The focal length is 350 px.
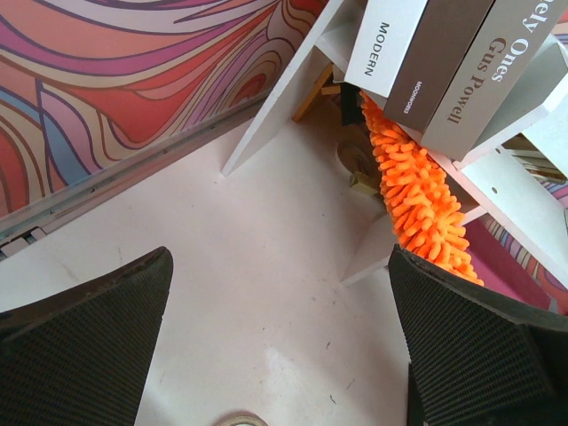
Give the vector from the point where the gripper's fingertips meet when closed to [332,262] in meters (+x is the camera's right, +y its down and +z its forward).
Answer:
(0.077, 0.060, 0.399)

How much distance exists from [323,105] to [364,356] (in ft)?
1.710

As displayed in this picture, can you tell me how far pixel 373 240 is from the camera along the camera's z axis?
1.849 ft

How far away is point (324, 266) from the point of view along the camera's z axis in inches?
21.11

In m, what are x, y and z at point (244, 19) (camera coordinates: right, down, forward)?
(-0.054, -0.263, 0.470)

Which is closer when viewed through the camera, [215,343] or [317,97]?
[215,343]

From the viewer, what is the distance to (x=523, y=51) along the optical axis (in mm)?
253

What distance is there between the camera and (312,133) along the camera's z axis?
69.6 cm

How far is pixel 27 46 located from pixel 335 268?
45.0 centimetres

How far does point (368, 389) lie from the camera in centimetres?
46.5

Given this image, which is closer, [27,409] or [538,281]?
[27,409]

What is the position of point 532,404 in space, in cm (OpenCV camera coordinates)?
(4.7, 3.6, 6.5)

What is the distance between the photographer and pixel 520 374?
64 millimetres

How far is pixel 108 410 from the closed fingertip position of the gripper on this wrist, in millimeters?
80

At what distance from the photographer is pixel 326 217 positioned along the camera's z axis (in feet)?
1.942

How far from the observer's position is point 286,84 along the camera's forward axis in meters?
0.389

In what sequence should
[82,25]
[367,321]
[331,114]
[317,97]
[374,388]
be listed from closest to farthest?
[82,25], [374,388], [367,321], [317,97], [331,114]

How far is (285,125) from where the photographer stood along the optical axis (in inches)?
26.14

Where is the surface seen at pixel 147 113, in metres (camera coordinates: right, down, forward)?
(-0.185, -0.135, 0.471)

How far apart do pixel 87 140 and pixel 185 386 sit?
0.304m

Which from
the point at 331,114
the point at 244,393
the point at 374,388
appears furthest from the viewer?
the point at 331,114

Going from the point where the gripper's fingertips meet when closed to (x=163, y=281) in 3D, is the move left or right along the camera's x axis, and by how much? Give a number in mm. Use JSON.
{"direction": "left", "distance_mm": 47}

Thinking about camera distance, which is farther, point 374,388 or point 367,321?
point 367,321

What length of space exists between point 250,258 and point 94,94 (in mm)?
268

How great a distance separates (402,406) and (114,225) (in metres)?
0.447

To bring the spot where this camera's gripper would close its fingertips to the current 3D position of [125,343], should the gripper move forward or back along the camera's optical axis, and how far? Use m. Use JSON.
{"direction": "back", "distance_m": 0.043}

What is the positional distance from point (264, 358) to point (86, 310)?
362 millimetres
